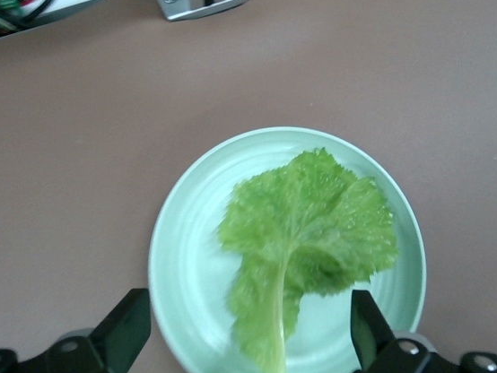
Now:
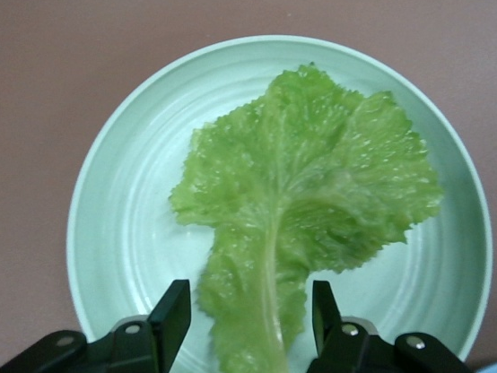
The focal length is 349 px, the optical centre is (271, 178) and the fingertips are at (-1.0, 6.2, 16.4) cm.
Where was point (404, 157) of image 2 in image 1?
[376, 224]
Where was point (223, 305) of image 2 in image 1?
[244, 309]
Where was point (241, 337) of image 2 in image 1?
[255, 332]
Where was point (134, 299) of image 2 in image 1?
[184, 296]
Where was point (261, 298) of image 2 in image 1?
[272, 308]
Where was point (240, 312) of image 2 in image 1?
[256, 315]
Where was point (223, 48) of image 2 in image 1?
[265, 132]
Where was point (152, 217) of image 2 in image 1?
[201, 241]
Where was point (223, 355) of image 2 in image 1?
[242, 342]
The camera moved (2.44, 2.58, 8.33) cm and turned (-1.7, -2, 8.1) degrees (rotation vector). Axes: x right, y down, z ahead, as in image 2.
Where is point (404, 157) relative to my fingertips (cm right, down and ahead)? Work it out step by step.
Match in image 1: (376, 224)
Lens distortion: small
Without the rotation = (376, 224) rotated by (1.7, 2, -8.1) degrees = (394, 198)
Parallax in y = 198 - 157 = 41 px
Pixels from centre = 198 - 178 = 20 px
Depth = (focal length * move down - pixels from centre * move ahead) / parallax = (349 * 2.58 - 20 * 8.33) / 41 = (900.42 - 166.6) / 41 = 733.82 / 41 = 17.9 cm
Right of the camera = (x - centre x) * depth / focal length = (404 - 271) * 17.9 / 349 = 6.8 cm
Down from the camera = (y - centre y) * depth / focal length = (157 - 178) * 17.9 / 349 = -1.1 cm
Offset = (right, down, depth) - fingertips = (6.8, -1.1, 17.9) - (-1.0, 6.2, 16.4) = (7.8, -7.3, 1.5) cm
Between the fingers? no
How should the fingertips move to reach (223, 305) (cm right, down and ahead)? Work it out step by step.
Match in image 1: (244, 309)
Lens distortion: small
Without the rotation = (244, 309) rotated by (1.7, 2, -8.1) degrees = (274, 299)
Parallax in x = 274 - 223 = 51 px
Pixels from centre = 274 - 271 = 3 px
Depth = (focal length * move right - pixels from centre * move ahead) / parallax = (349 * 2.44 - 3 * 8.33) / 51 = (851.56 - 24.99) / 51 = 826.57 / 51 = 16.2 cm
Right of the camera = (x - centre x) * depth / focal length = (223 - 271) * 16.2 / 349 = -2.2 cm
Down from the camera = (y - centre y) * depth / focal length = (305 - 178) * 16.2 / 349 = 5.9 cm
Offset = (right, down, depth) - fingertips = (-2.2, 5.9, 16.2) - (-1.0, 6.2, 16.4) = (-1.2, -0.3, -0.2) cm
Between the fingers? yes
